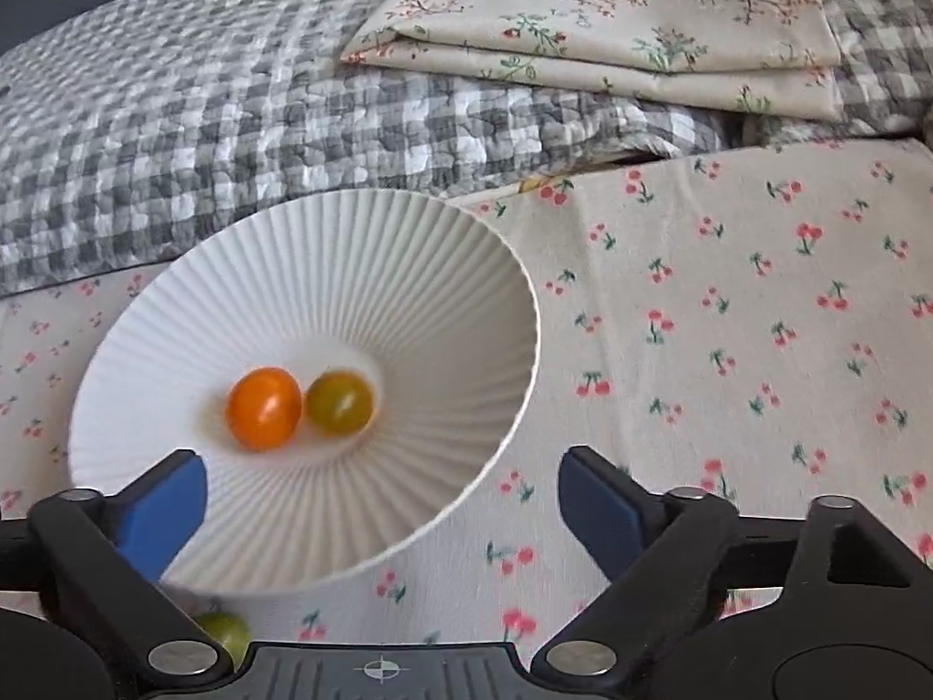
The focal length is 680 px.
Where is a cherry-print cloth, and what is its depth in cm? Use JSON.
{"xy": [770, 329], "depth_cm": 25.9}
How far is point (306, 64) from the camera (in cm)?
45.0
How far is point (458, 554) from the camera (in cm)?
24.2
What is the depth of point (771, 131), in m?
0.320
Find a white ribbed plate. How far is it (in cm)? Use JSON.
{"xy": [400, 288], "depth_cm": 32.0}
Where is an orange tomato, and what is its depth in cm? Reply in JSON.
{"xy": [263, 404], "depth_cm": 29.2}
